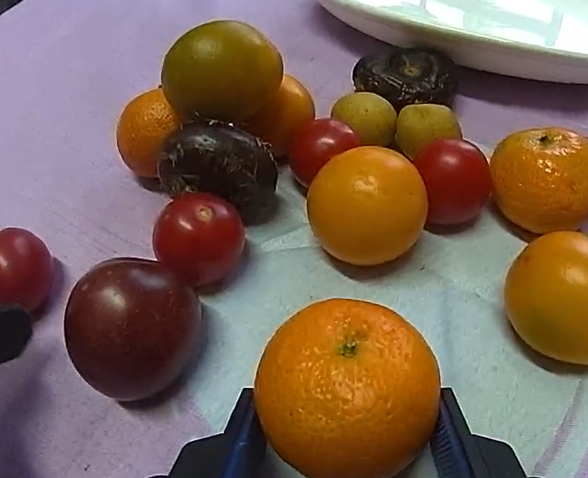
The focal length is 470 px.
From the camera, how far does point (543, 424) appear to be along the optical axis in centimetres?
11.4

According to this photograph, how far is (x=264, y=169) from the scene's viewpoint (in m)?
0.156

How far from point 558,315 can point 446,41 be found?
139 mm

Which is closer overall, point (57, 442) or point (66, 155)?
point (57, 442)

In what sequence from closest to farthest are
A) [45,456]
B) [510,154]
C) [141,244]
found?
[45,456] → [510,154] → [141,244]

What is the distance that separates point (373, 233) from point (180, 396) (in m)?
0.075

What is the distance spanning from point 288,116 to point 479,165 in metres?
0.071

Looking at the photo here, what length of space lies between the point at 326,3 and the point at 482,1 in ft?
0.410

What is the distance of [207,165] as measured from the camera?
149mm

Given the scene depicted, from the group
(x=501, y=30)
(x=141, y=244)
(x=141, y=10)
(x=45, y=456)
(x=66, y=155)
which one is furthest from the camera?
(x=141, y=10)

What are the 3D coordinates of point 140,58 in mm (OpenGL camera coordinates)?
(-97, 113, -271)

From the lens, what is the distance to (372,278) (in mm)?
153

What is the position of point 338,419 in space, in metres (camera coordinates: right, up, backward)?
(0.008, -0.036, -0.089)

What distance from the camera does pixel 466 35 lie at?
184 mm

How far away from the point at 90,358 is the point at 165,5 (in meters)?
0.299

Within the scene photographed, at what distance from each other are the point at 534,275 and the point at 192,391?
104 millimetres

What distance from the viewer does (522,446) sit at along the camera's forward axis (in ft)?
0.365

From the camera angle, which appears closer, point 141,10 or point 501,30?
point 501,30

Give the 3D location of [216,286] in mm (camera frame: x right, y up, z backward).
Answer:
(-26, -16, -157)

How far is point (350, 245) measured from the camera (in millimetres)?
141

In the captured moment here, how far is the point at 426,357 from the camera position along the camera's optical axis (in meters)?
0.101

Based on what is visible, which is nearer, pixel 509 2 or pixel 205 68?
pixel 205 68

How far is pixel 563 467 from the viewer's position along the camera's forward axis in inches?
4.12
